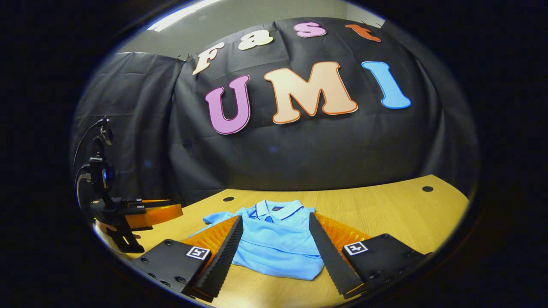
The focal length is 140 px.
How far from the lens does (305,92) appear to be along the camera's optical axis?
0.513 metres

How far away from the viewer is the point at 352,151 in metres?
0.499

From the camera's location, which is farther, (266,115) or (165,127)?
(165,127)

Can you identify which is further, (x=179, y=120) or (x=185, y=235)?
(x=179, y=120)

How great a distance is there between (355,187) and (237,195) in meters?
0.544

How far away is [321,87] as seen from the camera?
0.491m

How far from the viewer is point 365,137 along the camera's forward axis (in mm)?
468

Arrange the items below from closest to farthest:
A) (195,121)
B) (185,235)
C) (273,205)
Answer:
(185,235) → (273,205) → (195,121)

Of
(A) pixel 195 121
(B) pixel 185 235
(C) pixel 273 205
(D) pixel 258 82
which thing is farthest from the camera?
(A) pixel 195 121

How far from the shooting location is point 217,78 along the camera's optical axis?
607 mm

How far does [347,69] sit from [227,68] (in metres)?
0.634

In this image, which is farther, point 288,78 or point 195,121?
point 195,121

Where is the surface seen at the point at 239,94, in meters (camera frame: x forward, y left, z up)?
(0.579, 0.161, 0.346)

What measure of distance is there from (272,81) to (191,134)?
0.559 m

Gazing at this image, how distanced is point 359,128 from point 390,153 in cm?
19.6

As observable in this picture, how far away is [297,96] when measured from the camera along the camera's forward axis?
526mm

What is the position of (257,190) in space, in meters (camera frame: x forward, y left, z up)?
(0.667, 0.078, -0.184)

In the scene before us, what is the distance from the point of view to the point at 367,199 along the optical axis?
0.372 meters

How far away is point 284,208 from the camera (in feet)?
1.423

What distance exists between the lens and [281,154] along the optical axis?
1.944ft

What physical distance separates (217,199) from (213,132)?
15.02 inches

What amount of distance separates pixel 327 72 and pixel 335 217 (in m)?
0.652

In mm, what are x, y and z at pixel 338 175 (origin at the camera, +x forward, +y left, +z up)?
(537, -278, -84)
